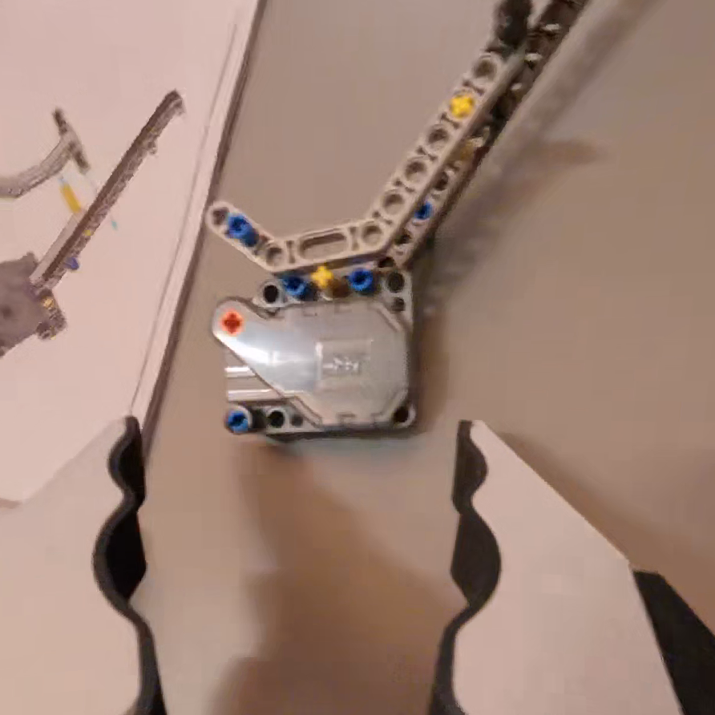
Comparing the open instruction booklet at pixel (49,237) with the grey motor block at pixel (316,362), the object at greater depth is the open instruction booklet.
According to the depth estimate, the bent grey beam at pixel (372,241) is 16.0 cm from the camera.
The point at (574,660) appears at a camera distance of 7.4 cm.
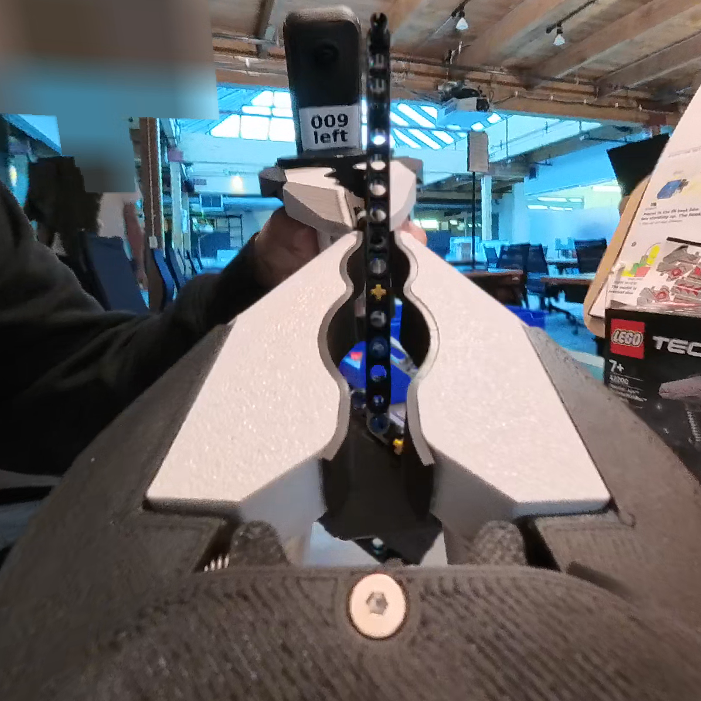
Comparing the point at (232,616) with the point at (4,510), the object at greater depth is the point at (4,510).
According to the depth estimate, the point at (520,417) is 7.6 cm from the camera.
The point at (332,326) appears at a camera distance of 9.8 cm.
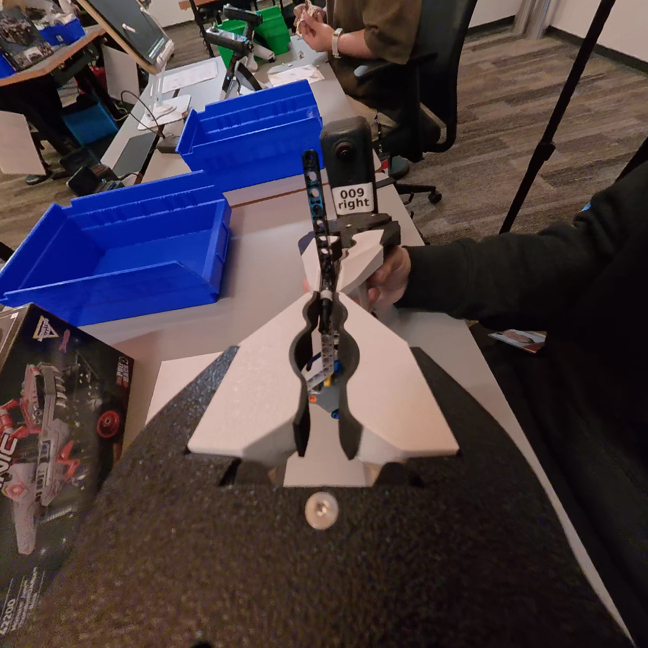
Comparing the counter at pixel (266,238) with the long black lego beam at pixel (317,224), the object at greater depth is the counter.
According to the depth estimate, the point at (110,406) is 32.7 cm from the camera.
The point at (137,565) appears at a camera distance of 4.3 cm.
